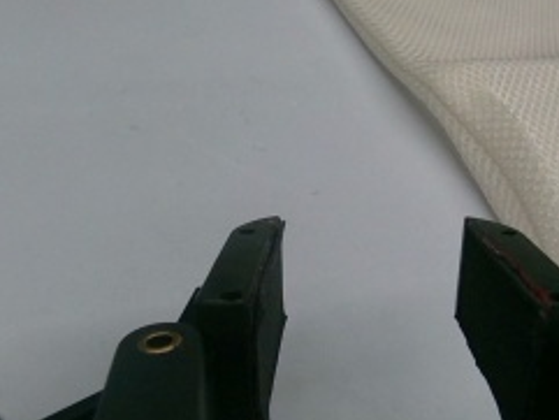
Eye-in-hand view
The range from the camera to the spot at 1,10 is 27 centimeters.
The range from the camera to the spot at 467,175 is 21 centimeters.
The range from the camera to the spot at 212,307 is 7 centimeters.
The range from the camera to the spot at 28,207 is 19 centimeters.
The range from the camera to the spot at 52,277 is 17 centimeters.
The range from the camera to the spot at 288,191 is 20 centimeters.
